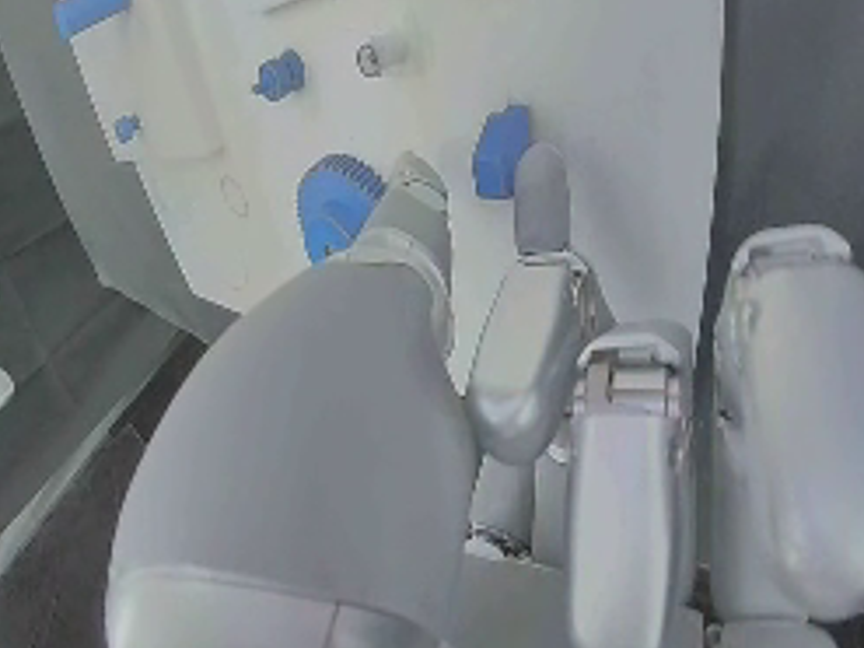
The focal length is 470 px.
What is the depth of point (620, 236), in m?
0.145
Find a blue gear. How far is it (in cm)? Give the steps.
Pixel: (337, 197)
Edge pixels: (305, 248), (358, 161)
Apparent size = sqrt((358 - 305)**2 + (248 - 161)**2) = 102 px
Actual size ~ 4.3 cm
Distance from the camera = focal length * actual size / apparent size = 470 * 4.3 / 102 = 19.8 cm
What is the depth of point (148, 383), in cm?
116.4
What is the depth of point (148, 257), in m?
0.422
